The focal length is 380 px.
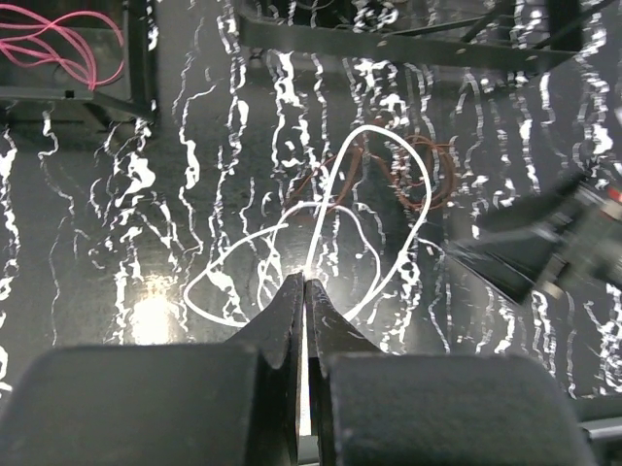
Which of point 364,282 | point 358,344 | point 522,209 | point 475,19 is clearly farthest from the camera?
point 475,19

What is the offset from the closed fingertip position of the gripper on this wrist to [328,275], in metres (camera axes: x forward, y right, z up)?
(0.283, 0.020, -0.025)

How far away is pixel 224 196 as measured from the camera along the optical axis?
414 mm

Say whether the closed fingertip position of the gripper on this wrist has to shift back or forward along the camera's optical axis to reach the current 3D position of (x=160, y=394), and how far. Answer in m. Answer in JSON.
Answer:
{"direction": "back", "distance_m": 0.117}

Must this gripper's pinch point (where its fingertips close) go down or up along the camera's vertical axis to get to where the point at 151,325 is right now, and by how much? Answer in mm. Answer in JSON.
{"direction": "down", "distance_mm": 73}

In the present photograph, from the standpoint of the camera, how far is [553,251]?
0.922ft

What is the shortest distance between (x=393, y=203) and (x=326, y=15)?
24.2 cm

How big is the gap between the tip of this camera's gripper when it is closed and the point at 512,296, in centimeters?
22.3

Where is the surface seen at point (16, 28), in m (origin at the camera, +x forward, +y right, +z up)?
(0.377, -0.297, 0.209)

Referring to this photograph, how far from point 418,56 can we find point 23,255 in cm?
47.4

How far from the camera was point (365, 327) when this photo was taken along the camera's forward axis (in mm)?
92

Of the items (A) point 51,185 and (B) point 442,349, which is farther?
(B) point 442,349

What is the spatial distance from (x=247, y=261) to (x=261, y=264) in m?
0.016

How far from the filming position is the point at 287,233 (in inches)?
16.77

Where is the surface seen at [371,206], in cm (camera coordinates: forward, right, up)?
(44.9, 7.0, 3.6)

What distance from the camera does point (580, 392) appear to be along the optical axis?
0.032 metres

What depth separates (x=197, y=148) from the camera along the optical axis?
41.2cm

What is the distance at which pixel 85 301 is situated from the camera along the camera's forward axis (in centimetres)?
37.9

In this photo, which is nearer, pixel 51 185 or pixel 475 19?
pixel 51 185

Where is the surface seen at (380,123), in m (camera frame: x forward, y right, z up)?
(0.458, 0.082, 0.137)

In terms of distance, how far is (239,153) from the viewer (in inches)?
16.58

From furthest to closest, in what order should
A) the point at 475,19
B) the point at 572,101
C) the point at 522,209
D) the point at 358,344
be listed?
the point at 572,101, the point at 475,19, the point at 522,209, the point at 358,344

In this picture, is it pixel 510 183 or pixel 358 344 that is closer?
pixel 358 344

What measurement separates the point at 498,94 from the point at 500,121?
0.121 ft

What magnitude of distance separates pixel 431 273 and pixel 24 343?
44.0cm

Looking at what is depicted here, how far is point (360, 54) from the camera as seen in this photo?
428 millimetres

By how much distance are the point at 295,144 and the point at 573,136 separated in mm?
390
